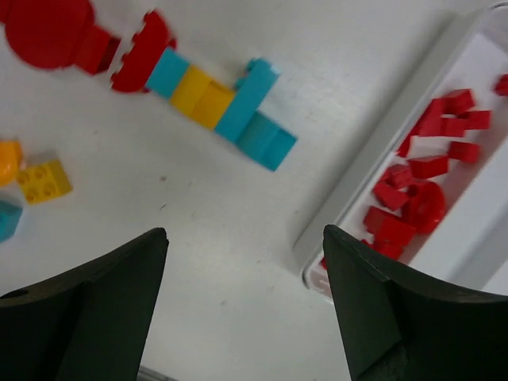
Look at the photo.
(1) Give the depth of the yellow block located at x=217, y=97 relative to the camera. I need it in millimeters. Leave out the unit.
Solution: 221
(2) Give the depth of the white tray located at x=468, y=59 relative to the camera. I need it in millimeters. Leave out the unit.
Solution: 267
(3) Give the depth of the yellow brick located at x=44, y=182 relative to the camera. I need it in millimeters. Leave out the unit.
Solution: 266
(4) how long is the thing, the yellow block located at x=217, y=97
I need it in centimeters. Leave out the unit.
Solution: 3.1
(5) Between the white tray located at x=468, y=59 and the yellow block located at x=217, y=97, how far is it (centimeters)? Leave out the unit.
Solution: 22.0
